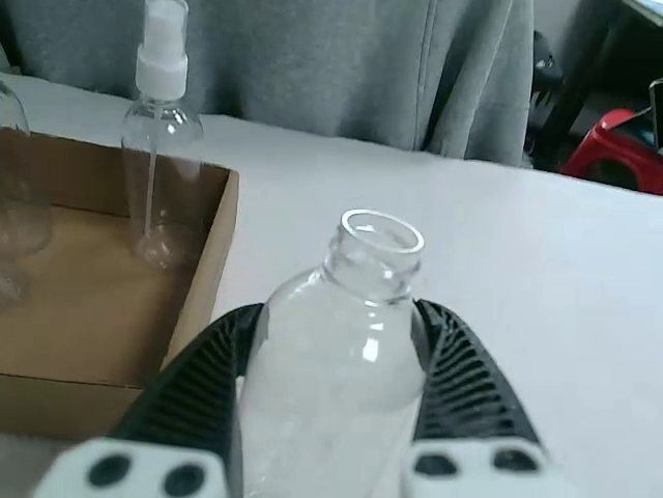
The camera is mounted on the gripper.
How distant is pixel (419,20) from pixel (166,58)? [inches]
10.5 in
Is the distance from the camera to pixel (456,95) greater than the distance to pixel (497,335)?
Yes
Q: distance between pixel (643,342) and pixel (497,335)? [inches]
5.2 in
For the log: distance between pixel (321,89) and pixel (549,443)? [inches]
14.3 in
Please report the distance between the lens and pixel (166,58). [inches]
9.1 in
